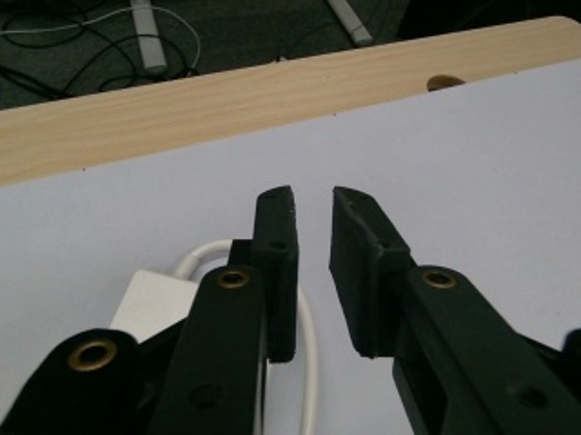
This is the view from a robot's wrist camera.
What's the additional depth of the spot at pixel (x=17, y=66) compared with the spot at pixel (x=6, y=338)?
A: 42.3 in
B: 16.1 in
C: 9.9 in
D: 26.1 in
A
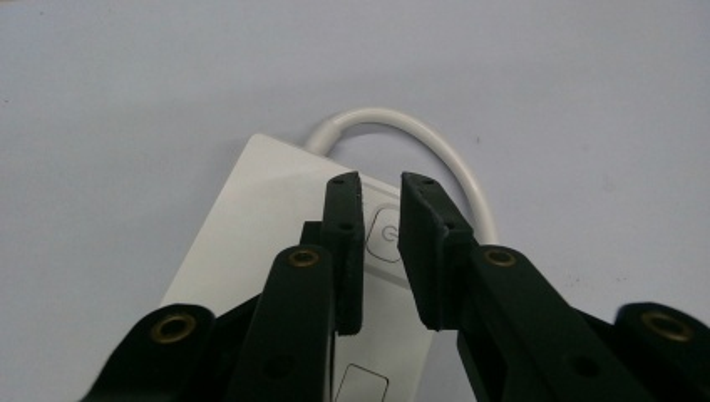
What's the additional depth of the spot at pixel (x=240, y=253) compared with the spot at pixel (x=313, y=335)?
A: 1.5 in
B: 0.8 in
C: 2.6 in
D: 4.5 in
C
